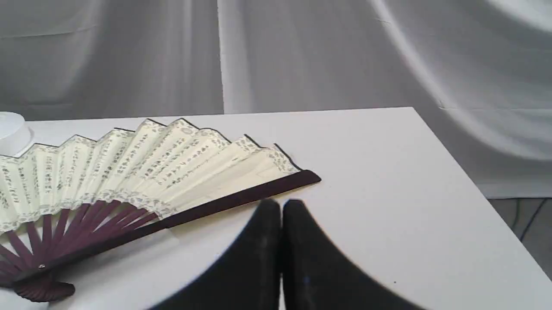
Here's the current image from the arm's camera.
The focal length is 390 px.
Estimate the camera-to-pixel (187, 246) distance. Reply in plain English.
The depth of pixel (187, 246) is 0.402 m.
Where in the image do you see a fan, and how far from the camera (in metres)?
(130, 172), 0.505 m
